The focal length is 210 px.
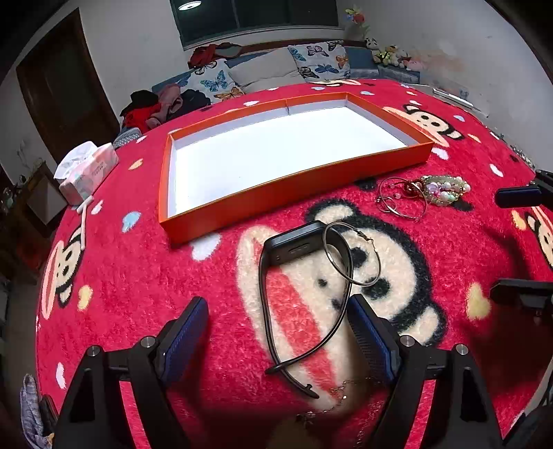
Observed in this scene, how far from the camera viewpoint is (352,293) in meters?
0.129

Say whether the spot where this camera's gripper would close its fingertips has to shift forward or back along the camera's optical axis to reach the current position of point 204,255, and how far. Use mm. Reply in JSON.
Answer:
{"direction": "forward", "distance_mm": 31}

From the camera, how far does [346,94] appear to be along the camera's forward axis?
11.40 inches

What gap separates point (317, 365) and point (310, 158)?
0.640ft

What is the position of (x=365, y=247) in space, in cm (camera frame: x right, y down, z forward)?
(6.5, 0.5, 14.7)

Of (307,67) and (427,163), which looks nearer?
(427,163)

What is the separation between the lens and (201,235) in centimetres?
17.2

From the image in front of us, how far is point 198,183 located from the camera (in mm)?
215

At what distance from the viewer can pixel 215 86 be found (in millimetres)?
1287

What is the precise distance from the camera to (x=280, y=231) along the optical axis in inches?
6.52

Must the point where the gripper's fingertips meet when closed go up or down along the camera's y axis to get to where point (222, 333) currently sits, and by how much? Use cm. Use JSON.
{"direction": "down", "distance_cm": 2.5}

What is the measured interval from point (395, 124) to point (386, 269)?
222mm

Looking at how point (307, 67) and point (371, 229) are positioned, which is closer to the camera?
point (371, 229)

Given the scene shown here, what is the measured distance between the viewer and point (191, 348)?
3.53 inches

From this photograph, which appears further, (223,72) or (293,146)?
(223,72)

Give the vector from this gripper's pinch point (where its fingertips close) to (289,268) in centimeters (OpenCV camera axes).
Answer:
(0.9, -1.5, 1.5)

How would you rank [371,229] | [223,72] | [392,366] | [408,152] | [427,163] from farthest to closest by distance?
[223,72]
[427,163]
[408,152]
[371,229]
[392,366]

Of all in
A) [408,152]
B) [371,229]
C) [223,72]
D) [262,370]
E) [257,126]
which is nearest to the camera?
[262,370]

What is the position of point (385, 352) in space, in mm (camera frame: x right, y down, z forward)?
(43, 44, 68)

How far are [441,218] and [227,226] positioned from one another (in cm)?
19.3

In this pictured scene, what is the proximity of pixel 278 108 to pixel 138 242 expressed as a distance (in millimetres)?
269

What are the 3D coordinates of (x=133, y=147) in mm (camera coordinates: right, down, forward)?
(-312, -202, 354)

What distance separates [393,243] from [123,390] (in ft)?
0.783

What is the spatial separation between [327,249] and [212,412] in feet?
0.430

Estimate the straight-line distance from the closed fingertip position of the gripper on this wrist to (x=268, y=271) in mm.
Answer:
22

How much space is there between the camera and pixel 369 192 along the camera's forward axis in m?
0.179

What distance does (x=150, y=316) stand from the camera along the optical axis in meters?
0.135
